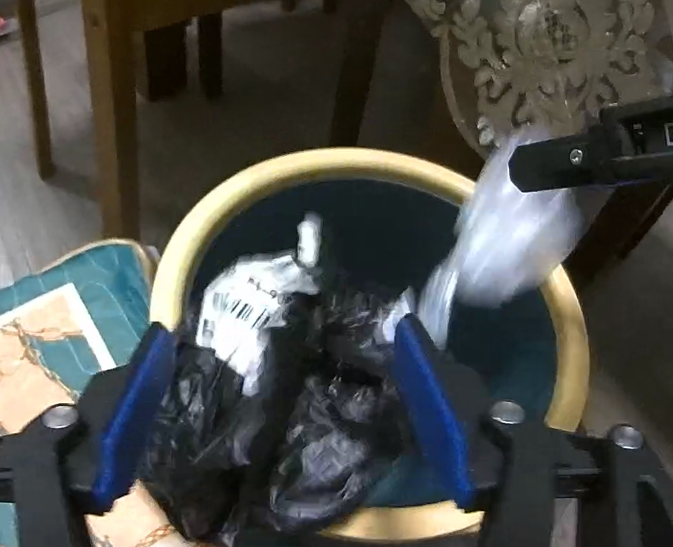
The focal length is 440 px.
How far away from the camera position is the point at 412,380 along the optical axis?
0.357 ft

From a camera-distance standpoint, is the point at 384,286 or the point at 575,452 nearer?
the point at 575,452

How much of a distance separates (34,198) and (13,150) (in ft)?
0.545

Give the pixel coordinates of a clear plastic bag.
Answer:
(507, 240)

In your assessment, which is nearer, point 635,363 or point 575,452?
point 575,452

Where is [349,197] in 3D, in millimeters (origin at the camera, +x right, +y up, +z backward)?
(10, 57, -332)

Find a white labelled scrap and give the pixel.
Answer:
[246, 311]

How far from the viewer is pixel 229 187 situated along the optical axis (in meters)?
0.274

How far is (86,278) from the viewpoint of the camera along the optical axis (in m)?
0.243

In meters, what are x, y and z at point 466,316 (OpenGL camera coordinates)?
(0.109, -0.037, -0.360)

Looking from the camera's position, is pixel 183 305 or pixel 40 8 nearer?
pixel 183 305

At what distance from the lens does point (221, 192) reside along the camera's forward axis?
0.270 meters

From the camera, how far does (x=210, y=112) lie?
2.565 ft

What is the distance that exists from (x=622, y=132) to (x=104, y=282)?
27.0 centimetres

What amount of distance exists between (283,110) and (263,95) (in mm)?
68

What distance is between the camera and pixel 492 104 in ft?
1.000

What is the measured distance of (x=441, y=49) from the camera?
1.035 ft

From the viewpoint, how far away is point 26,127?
67.4 centimetres

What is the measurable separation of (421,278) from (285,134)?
1.637 ft

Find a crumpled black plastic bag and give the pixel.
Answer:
[321,419]
